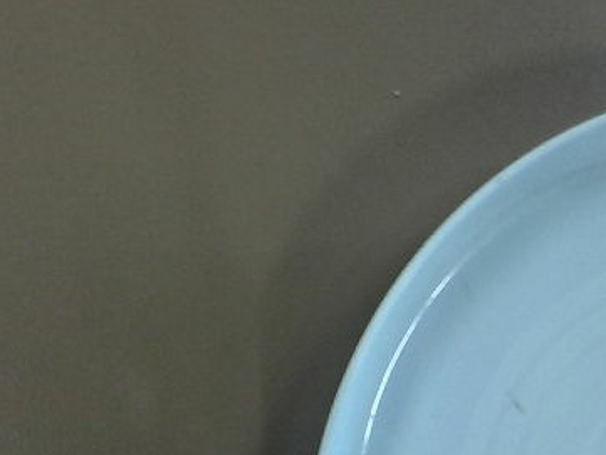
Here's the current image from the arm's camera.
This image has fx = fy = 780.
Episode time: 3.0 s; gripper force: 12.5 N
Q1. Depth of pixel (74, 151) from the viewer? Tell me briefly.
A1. That's 16.3 centimetres.

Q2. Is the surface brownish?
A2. Yes, the surface is a dull brownish colour.

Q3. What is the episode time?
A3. The episode time is 3.0 s.

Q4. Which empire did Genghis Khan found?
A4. The Mongol Empire

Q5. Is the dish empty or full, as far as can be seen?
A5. The visible part looks empty.

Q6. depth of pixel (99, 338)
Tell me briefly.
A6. I'd say 16.7 centimetres.

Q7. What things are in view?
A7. A pale blue round dish, a brownish surface

